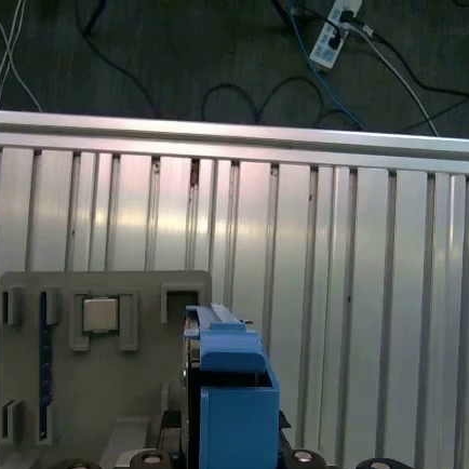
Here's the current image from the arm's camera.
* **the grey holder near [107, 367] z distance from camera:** 41cm
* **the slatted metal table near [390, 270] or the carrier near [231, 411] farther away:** The slatted metal table
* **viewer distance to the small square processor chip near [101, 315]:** 41cm
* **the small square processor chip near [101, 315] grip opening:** 3cm
